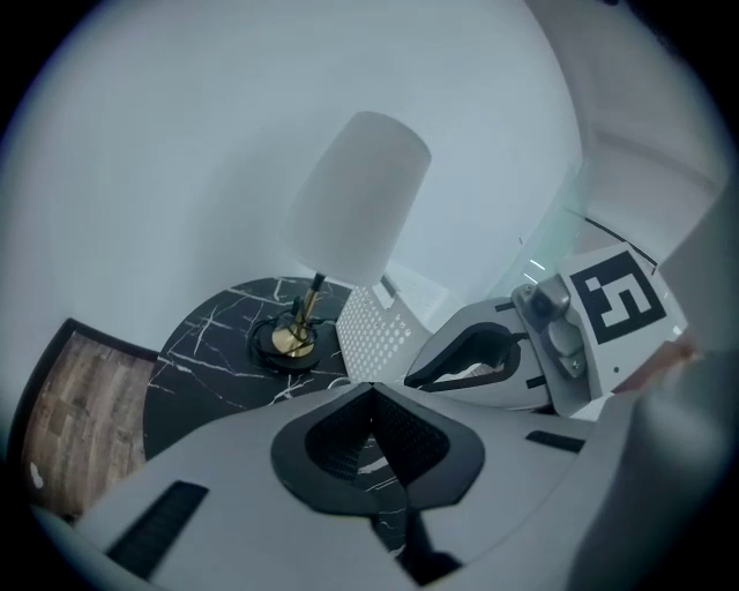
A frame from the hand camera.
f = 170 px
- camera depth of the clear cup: not in frame
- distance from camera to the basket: 12 inches
